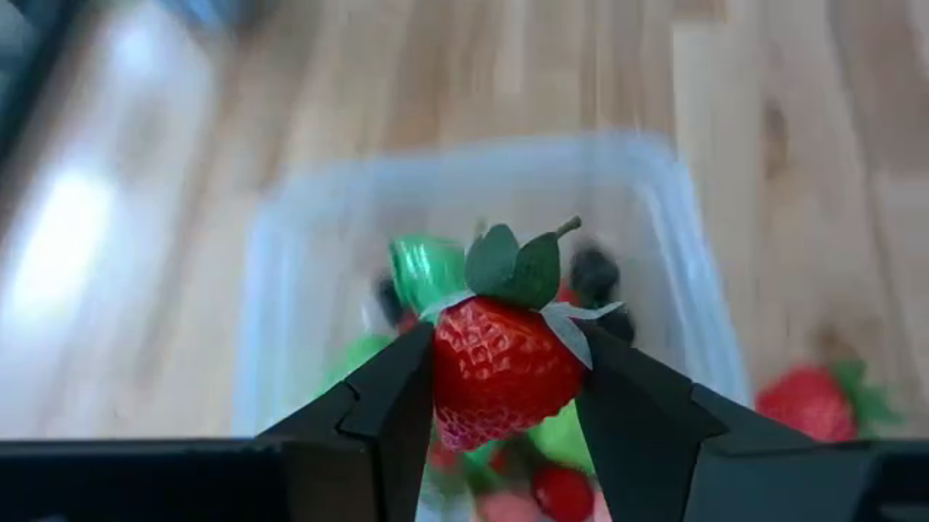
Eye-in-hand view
Suppose you tipped the photo onto its side so its top edge faced right. Which of the dark berry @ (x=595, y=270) or the red toy strawberry @ (x=508, y=370) would sit nearer the left edge?
the red toy strawberry
Would a depth camera at this viewpoint give the dark berry a lesser depth reading than the red toy strawberry @ (x=508, y=370)?
no
